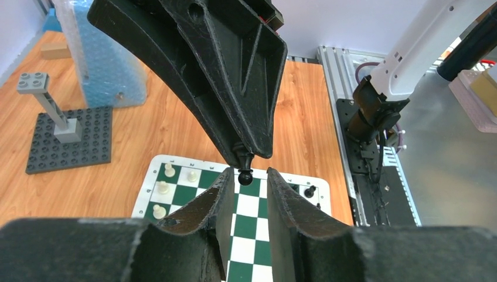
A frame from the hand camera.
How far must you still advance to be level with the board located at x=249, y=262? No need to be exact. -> 2 centimetres.
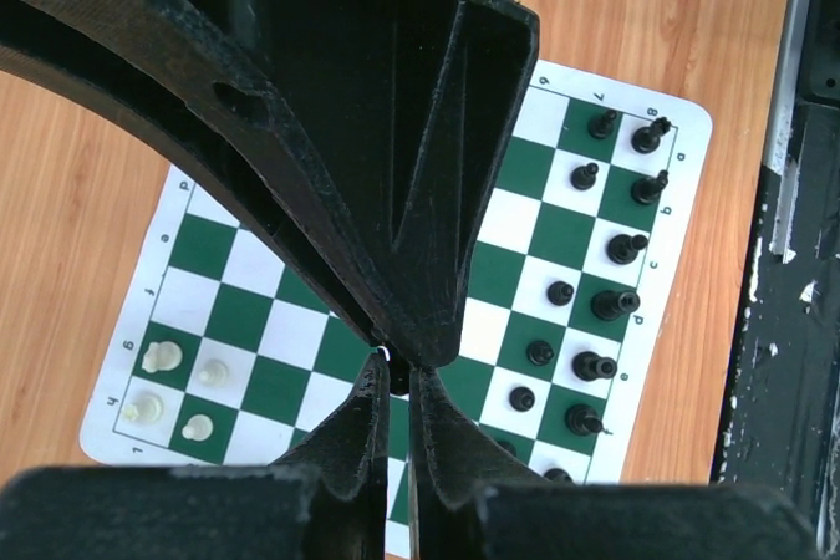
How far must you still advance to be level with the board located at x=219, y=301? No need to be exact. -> 14 centimetres.
